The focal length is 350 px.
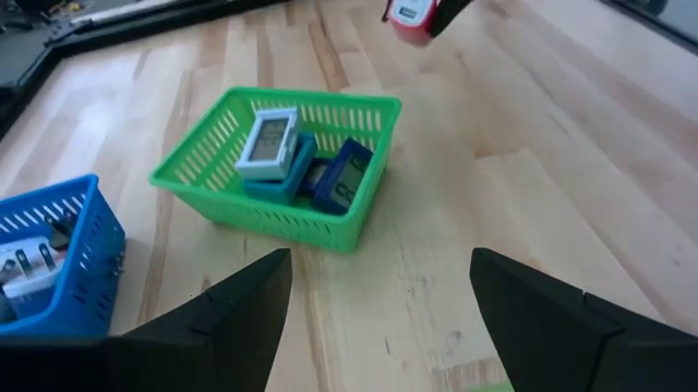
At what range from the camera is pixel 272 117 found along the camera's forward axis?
0.898 feet

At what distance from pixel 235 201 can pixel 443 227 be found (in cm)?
13.7

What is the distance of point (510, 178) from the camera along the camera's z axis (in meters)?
0.258

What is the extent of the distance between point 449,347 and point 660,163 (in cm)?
20.2

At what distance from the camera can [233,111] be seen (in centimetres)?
29.4

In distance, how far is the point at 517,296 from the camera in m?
0.082

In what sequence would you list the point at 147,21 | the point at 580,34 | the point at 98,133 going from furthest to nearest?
the point at 147,21 > the point at 98,133 > the point at 580,34

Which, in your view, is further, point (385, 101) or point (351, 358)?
point (385, 101)

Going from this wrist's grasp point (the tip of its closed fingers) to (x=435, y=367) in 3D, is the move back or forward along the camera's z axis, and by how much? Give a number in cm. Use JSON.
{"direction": "forward", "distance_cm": 7.6}

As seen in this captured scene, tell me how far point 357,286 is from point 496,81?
24.1cm

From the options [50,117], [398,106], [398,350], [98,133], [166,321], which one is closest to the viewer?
[166,321]

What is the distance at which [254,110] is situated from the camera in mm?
298

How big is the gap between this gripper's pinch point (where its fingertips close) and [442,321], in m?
0.112

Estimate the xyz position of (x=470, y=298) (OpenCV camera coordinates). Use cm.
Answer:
(6.9, 5.8, 20.6)

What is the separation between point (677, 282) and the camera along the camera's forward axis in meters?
0.193

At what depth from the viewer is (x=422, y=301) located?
21.0cm

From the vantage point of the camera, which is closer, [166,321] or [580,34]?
[166,321]

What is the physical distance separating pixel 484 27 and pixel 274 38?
0.264 m

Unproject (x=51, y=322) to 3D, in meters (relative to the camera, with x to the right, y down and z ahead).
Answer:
(-0.159, 0.065, 0.185)

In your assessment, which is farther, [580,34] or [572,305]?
[580,34]

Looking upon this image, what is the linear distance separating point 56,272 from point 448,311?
22.9 centimetres

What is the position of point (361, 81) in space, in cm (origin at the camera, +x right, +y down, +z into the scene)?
(1.0, -12.4, 37.1)

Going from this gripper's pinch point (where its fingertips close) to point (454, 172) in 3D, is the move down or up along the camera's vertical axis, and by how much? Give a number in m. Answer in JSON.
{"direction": "up", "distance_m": 0.040}

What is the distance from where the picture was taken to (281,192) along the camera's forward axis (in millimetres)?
245

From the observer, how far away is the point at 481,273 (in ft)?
0.327

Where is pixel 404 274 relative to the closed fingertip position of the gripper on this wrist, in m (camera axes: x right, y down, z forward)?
(0.023, 0.029, 0.113)

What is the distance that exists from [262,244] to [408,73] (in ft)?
0.762
